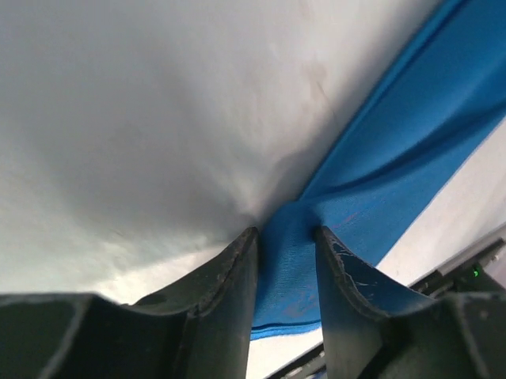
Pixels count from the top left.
Query: Which direction and how far sideways to align the fingertips with the cloth at (448, 90)?
Result: Right: 0.071 m
